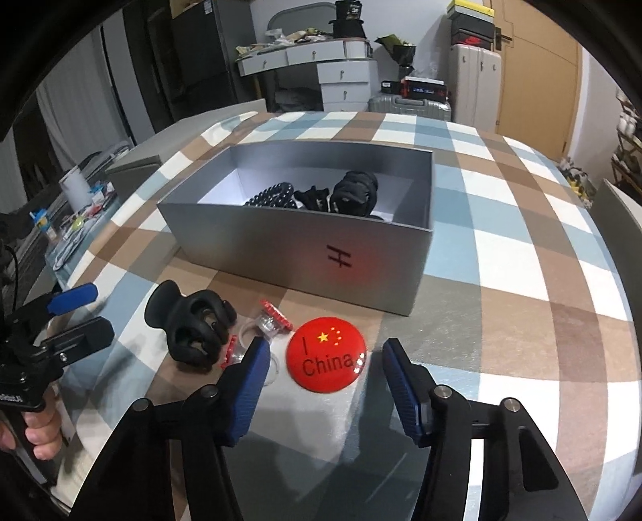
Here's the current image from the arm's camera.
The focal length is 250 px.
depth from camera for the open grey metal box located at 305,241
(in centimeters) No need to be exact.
12 cm
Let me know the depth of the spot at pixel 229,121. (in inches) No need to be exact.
18 in
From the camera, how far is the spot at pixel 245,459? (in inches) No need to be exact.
4 in
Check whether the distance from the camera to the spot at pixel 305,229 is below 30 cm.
Yep
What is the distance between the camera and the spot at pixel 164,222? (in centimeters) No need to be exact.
25 cm
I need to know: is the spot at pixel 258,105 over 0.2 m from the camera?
Yep
